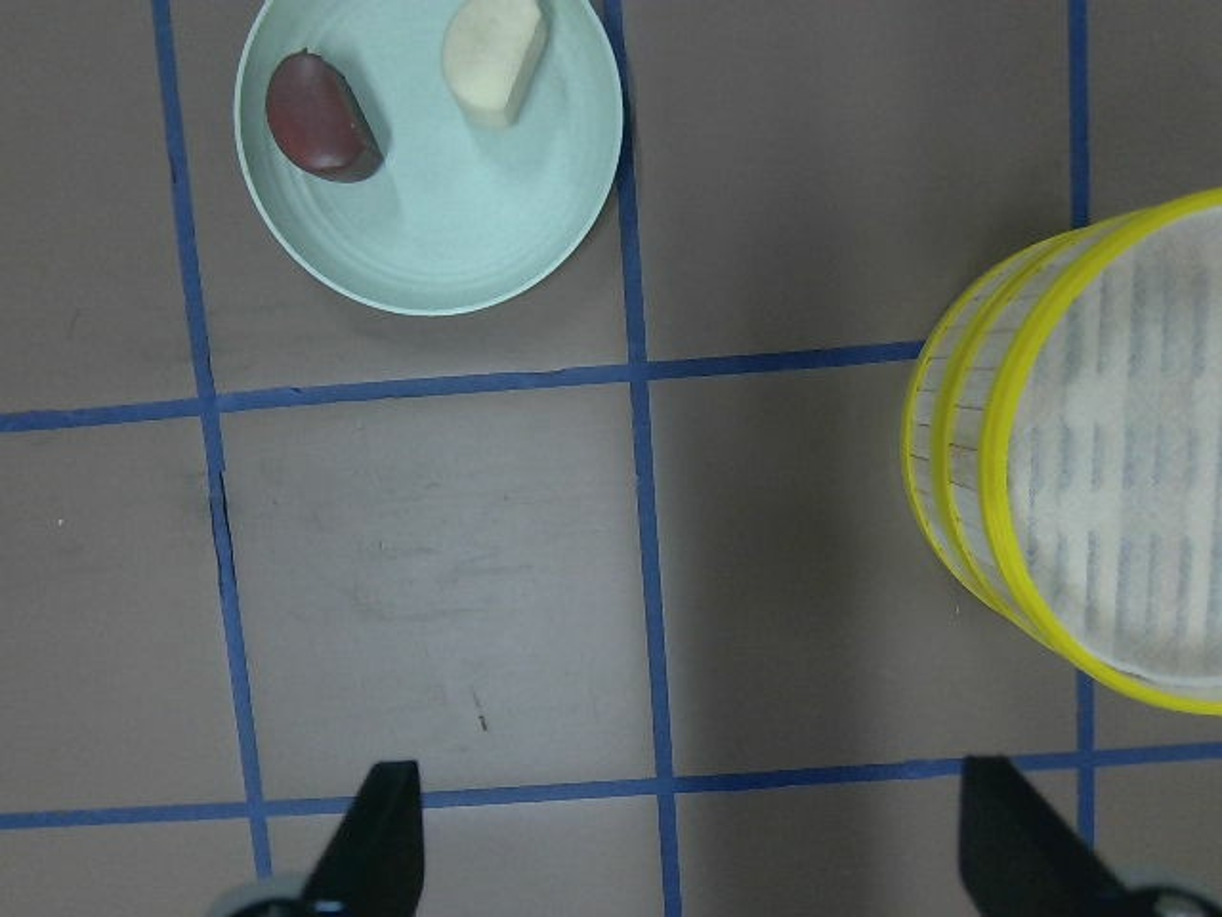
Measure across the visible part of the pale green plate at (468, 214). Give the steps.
True span ≈ 19.6 cm
Edge pixels: (239, 157), (617, 157)
Span in the image = 617 - 239 = 378 px
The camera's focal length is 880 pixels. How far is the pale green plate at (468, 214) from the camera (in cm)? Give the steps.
Distance from the camera = focal length × true span / span in the image = 880 × 19.6 / 378 = 45.6 cm
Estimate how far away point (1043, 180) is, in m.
0.471
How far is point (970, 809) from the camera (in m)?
0.142
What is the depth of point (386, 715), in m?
0.513
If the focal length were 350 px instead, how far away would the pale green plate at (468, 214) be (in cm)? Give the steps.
Distance from the camera = focal length × true span / span in the image = 350 × 19.6 / 378 = 18.1 cm
